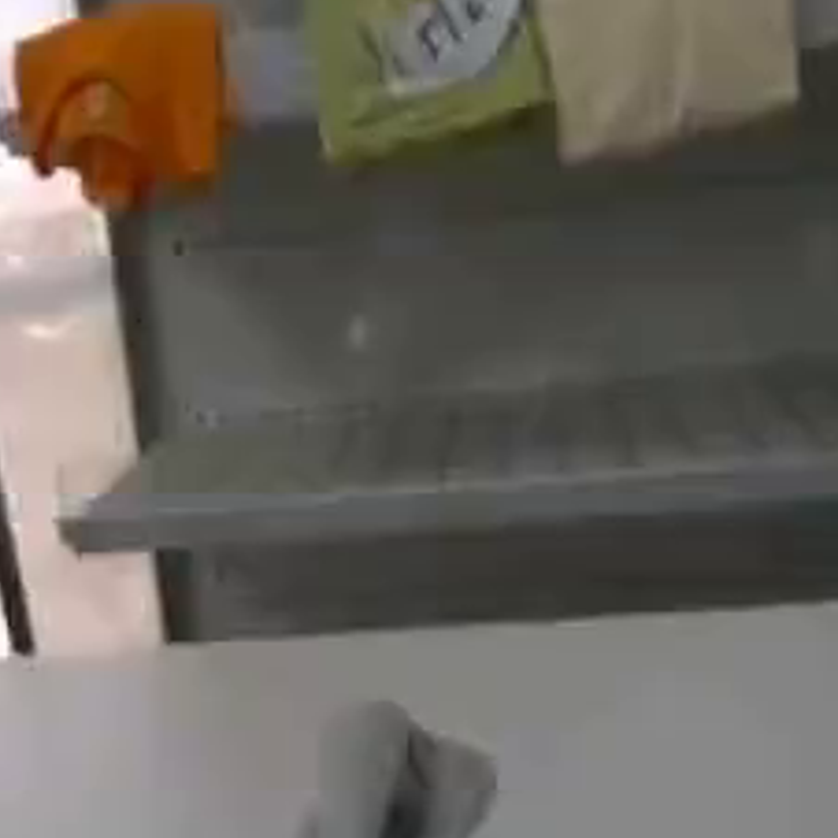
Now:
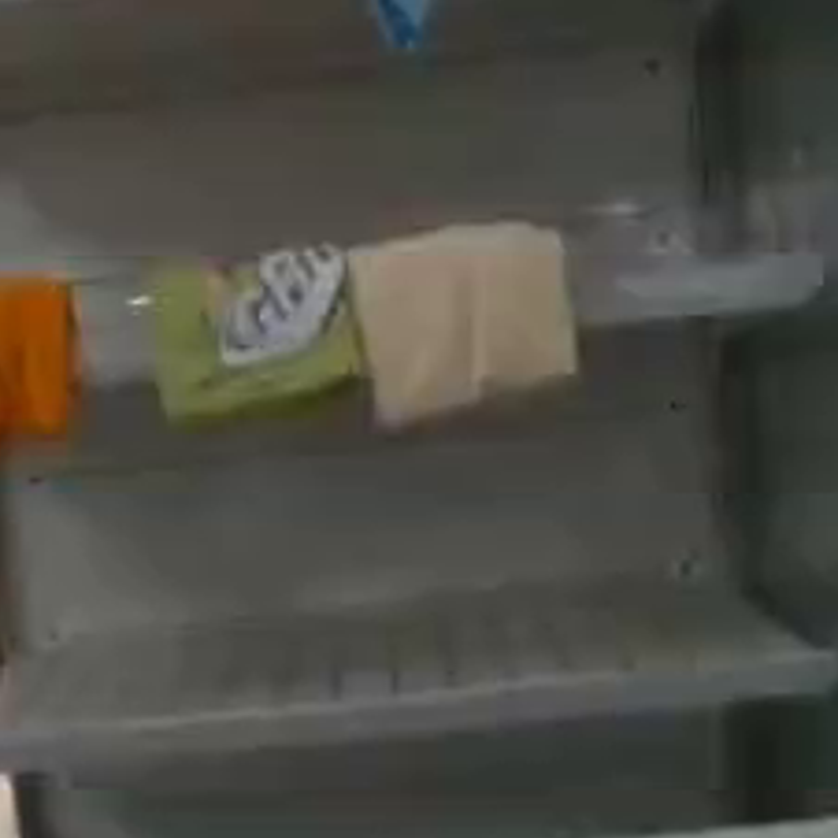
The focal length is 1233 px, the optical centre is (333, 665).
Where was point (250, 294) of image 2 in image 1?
[420, 12]
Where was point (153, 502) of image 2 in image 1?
[305, 272]
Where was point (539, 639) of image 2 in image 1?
[726, 420]
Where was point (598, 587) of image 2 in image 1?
[792, 369]
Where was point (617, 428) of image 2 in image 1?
[826, 185]
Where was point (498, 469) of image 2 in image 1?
[686, 233]
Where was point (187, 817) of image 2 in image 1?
[334, 610]
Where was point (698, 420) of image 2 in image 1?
out of view
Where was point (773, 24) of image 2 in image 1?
out of view
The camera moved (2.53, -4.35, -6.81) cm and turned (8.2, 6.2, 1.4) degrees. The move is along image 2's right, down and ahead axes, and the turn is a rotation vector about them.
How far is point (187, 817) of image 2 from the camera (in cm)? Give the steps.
Same point in image 1: (334, 610)
Lens distortion: small
Without the rotation = (334, 610) rotated by (-8.2, -6.2, -1.4) degrees = (200, 789)
Parallax in y = 789 - 817 = -28 px
Pixels from centre = 789 - 665 = 124 px
Depth = (focal length * move down - pixels from centre * move ahead) / parallax = (1233 * (-4.35) - 124 * (-6.81)) / (-28) = (-5363.55 - (-844.44)) / (-28) = -4519.11 / (-28) = 161.4 cm
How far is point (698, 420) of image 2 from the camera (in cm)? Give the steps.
Same point in image 1: out of view, so can't triangulate
Depth by eye ~ 146.2 cm
